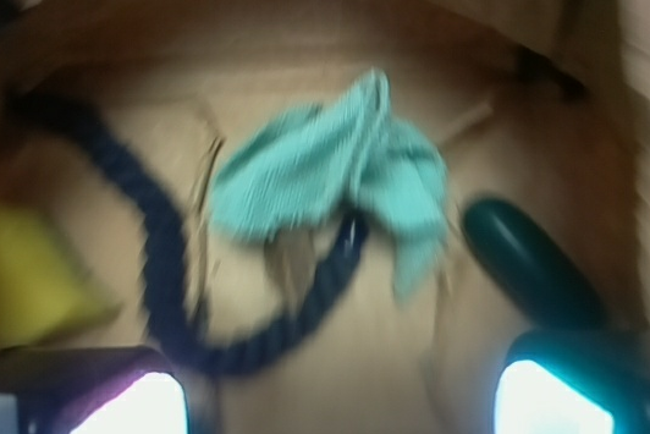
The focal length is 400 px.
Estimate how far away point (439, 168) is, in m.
0.166
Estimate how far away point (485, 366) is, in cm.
17.2
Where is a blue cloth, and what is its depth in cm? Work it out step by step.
Pixel: (335, 171)
Edges: (254, 136), (445, 204)
Apparent size = √((445 - 254)² + (204 - 136)²) = 203 px
True size ≈ 8.3 cm
Depth = focal length × true size / apparent size = 400 × 8.3 / 203 = 16.4 cm
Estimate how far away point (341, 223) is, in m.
0.178
